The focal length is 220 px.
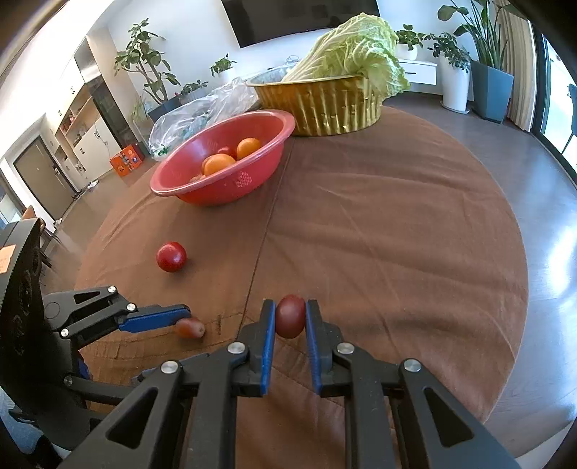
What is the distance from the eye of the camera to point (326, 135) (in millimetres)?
295

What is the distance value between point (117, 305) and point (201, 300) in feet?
0.24

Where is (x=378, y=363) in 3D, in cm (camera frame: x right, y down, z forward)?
(3.5, 4.4, 7.3)

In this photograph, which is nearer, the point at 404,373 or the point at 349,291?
the point at 404,373

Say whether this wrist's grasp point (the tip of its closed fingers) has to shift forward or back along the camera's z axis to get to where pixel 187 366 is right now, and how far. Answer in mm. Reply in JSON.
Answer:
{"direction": "back", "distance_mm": 58}

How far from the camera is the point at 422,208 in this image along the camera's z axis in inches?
6.83

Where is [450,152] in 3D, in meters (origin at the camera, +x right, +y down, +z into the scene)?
(0.215, -0.131, 0.214)

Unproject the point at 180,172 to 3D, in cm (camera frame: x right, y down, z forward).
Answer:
(-15.5, -11.1, 27.6)

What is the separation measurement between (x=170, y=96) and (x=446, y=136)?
269.4cm

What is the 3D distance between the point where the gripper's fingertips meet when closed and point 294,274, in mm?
42

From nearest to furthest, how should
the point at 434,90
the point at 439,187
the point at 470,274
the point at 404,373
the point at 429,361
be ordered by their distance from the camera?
1. the point at 404,373
2. the point at 429,361
3. the point at 470,274
4. the point at 439,187
5. the point at 434,90

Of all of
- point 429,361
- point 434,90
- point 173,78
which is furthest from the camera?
point 173,78

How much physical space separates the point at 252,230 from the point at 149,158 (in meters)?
2.90

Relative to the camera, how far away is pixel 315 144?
11.20 inches

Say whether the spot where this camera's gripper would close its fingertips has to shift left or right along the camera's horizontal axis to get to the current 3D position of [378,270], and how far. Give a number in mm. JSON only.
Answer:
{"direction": "right", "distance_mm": 64}

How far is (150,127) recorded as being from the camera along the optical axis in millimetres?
2042

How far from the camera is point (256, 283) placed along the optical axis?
0.561 feet

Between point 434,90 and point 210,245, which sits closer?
point 210,245

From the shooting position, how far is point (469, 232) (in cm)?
14.5

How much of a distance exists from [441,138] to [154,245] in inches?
16.75

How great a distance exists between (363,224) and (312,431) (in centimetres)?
16.0

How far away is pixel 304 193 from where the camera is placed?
223 mm

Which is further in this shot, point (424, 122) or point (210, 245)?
point (424, 122)

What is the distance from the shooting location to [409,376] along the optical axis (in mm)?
60

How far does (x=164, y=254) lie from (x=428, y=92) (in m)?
2.45

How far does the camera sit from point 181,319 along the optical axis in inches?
5.94

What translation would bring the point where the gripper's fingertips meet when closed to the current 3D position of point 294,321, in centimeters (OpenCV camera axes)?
(0.2, 0.1, -1.6)
